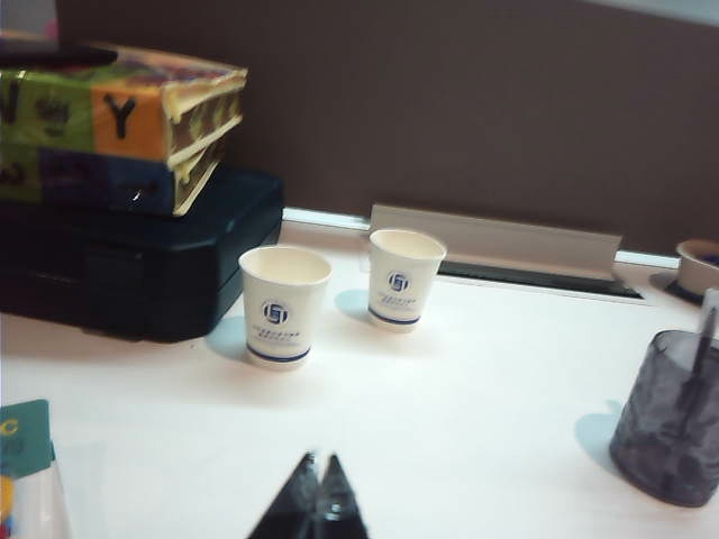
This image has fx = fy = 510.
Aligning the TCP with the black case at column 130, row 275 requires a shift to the left.
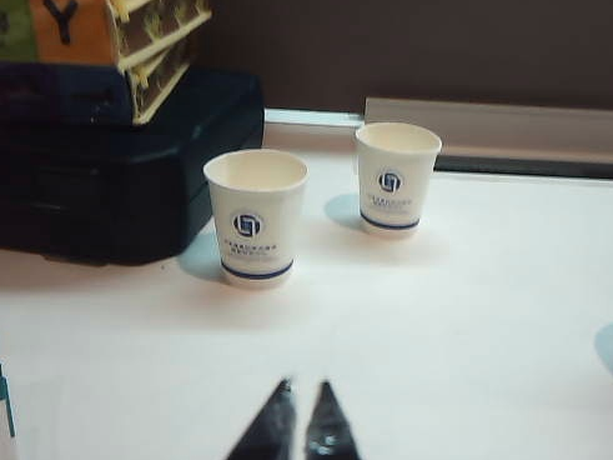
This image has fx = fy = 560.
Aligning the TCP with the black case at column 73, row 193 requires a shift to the left.
